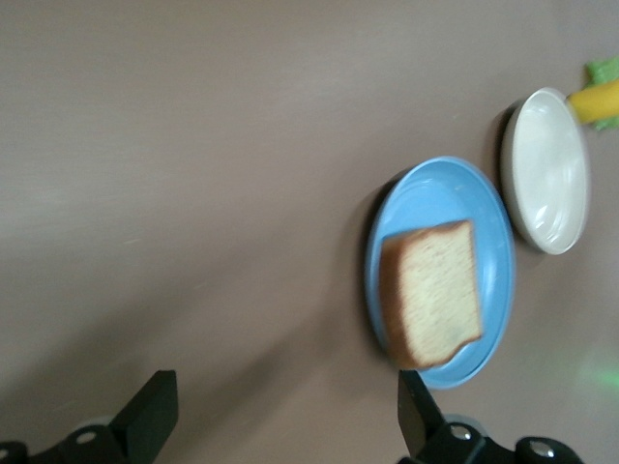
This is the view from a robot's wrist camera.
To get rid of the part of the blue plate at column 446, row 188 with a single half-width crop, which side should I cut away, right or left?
right
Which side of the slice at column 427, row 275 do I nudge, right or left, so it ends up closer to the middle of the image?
right
